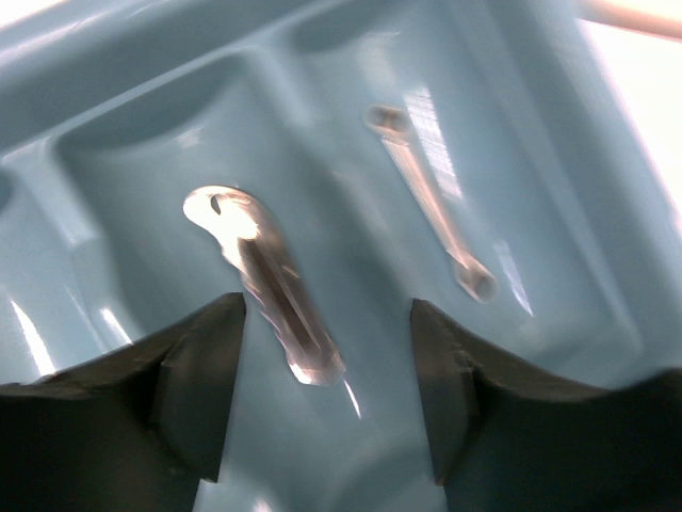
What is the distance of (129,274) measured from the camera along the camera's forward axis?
20.0 centimetres

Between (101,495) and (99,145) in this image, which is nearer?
(101,495)

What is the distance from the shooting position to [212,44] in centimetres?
19.9

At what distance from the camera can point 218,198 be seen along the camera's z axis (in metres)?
0.249

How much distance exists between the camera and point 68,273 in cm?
23.2

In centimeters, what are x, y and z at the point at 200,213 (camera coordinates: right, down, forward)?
(-8.3, -2.7, 24.8)

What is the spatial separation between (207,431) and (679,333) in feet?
0.807

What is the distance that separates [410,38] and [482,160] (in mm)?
89

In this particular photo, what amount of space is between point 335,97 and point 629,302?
0.217 m

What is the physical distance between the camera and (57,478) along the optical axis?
57 millimetres

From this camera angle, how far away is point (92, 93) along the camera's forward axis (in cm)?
18.3

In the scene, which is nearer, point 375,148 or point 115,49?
point 115,49

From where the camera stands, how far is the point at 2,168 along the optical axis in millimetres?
192

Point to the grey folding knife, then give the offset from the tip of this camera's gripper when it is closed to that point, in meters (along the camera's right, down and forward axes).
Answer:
[272, 283], offset (-0.036, -0.002, 0.106)

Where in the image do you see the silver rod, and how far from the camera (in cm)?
(426, 197), 27.7 cm

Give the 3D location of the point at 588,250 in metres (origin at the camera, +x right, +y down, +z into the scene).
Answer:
(0.152, -0.006, 0.255)

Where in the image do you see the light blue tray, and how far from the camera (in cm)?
(128, 43), 17.1 cm

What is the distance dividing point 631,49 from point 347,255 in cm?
27.7

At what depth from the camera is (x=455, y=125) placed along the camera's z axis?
272mm
